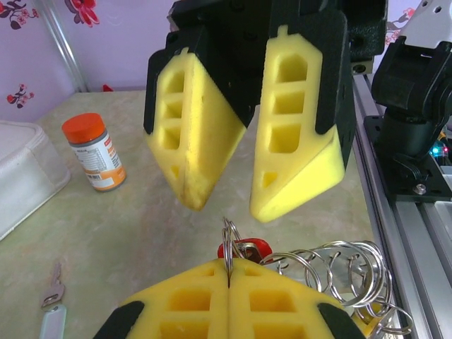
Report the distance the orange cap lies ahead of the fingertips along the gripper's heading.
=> 26.8 cm
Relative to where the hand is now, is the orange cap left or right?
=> left
